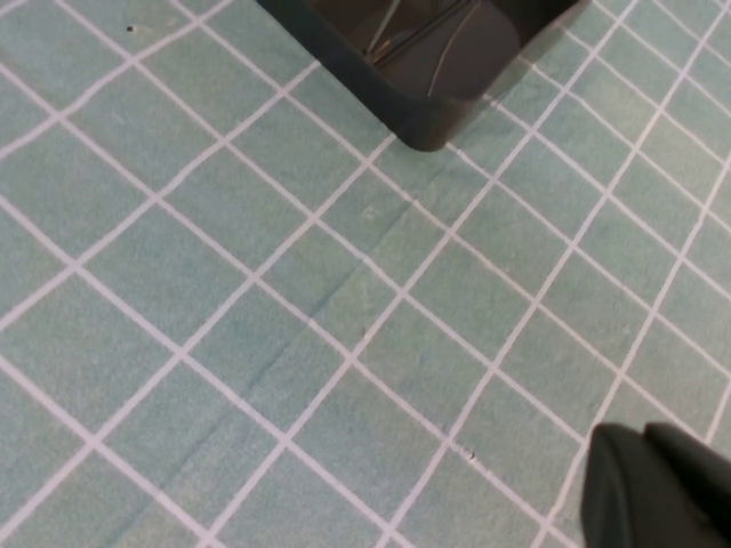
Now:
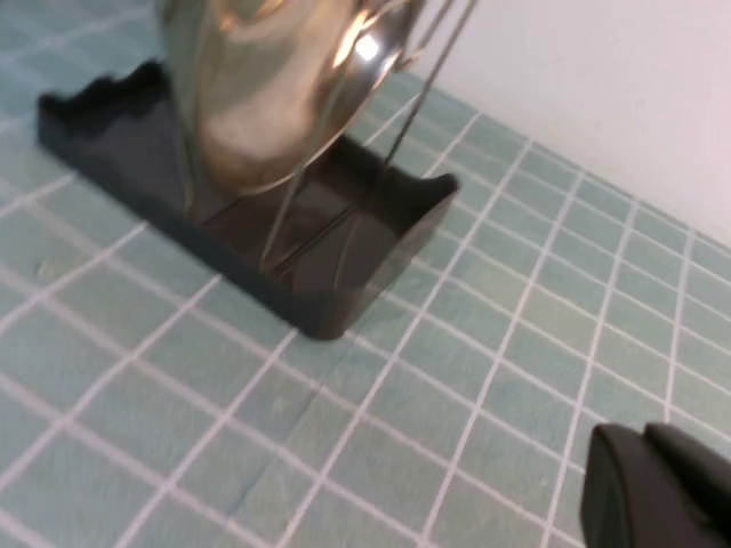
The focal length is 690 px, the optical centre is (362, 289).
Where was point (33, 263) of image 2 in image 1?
[128, 20]
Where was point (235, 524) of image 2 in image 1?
[316, 324]
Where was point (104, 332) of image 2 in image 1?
[198, 109]
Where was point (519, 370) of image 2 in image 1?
[625, 209]
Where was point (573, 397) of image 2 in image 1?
[678, 247]
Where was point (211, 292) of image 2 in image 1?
[308, 80]
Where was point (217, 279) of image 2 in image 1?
[315, 65]
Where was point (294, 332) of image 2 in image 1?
[392, 138]
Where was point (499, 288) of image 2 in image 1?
[623, 113]
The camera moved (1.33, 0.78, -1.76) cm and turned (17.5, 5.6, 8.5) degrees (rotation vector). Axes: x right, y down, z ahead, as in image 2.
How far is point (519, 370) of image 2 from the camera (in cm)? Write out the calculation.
Match in image 1: (625, 209)
Lens distortion: small
Without the rotation = (625, 209) rotated by (-17.5, -5.6, -8.5) degrees = (552, 388)
Shift in x = 552 − 519 = 33 px
Pixels from centre = 552 − 362 = 190 px
Depth = (focal length × move right − pixels from centre × move ahead) / shift = (690 × 1.33 − 190 × (-1.76)) / 33 = (917.7 − (-334.4)) / 33 = 1252.1 / 33 = 37.9 cm
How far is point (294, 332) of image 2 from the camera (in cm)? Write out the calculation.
Match in image 1: (392, 138)
Lens distortion: small
Without the rotation = (392, 138) rotated by (-17.5, -5.6, -8.5) degrees = (318, 353)
Shift in x = 318 − 294 = 24 px
Pixels from centre = 318 − 362 = -44 px
Depth = (focal length × move right − pixels from centre × move ahead) / shift = (690 × 1.33 − (-44) × (-1.76)) / 24 = (917.7 − 77.44) / 24 = 840.26 / 24 = 35.0 cm
